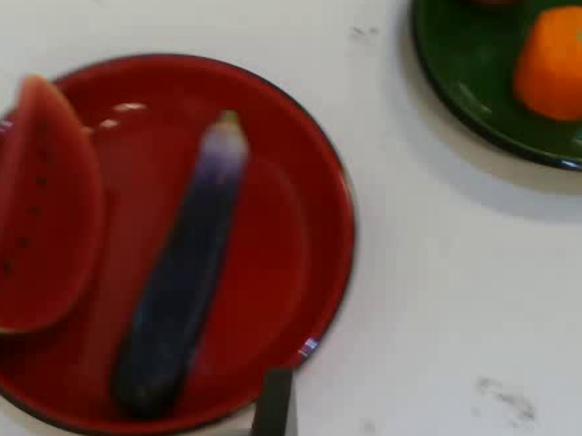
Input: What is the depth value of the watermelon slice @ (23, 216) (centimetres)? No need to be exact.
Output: 44 cm
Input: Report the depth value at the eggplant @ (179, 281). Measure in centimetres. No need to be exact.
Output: 45 cm
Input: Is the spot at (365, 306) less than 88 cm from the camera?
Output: yes
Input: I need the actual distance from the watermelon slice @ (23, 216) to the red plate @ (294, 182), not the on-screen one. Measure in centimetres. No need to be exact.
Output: 16 cm
